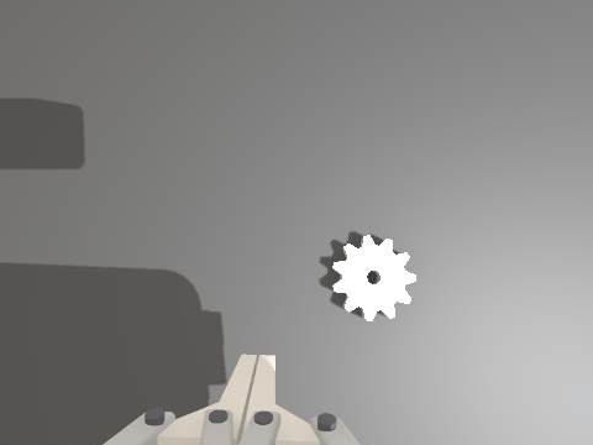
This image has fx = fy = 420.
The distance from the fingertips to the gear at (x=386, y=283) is 63 mm.
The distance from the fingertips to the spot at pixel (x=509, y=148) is 146 mm.
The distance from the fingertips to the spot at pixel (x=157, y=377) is 63 mm.
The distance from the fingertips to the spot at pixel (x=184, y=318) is 57 mm.
